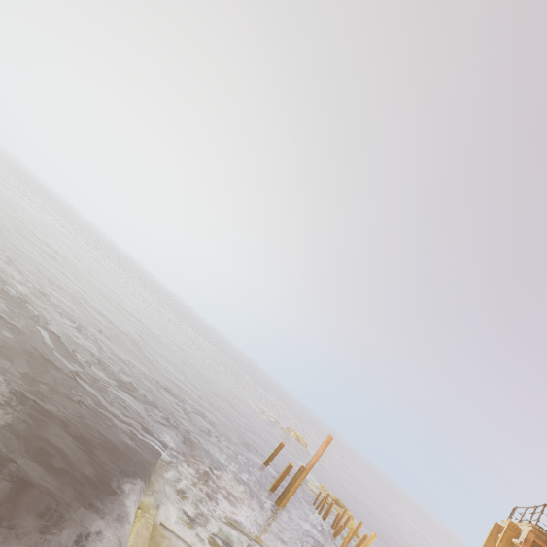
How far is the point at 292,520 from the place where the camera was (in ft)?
68.9

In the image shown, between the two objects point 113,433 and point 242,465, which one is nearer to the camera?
point 113,433

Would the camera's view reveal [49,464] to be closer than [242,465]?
Yes

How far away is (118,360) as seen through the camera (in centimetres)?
2380

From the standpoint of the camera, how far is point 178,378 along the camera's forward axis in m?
33.0

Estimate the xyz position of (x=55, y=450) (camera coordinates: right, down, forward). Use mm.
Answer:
(-7458, 6134, 10775)

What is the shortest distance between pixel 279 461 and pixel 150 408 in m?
19.8

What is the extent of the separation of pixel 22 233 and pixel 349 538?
46.8 meters

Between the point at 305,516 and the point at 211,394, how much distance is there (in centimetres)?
1808

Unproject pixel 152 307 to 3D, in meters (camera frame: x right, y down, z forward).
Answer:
(-29.98, 8.83, 78.33)

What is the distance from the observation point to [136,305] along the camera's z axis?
59.8 metres

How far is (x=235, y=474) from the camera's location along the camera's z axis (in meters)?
20.8

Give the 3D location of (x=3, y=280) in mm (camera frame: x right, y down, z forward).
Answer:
(-17783, 559, 21299)

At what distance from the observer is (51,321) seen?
21043 mm

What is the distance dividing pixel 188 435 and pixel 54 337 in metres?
10.3

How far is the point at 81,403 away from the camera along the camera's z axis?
1463cm

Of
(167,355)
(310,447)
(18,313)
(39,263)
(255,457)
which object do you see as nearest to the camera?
(18,313)

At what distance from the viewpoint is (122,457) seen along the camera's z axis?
13.2 m

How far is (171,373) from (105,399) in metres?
16.5

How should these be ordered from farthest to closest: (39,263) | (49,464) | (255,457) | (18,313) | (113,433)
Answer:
(39,263) → (255,457) → (18,313) → (113,433) → (49,464)

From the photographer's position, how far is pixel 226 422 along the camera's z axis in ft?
104

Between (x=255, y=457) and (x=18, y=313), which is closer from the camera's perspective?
(x=18, y=313)

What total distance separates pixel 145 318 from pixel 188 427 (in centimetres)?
3524
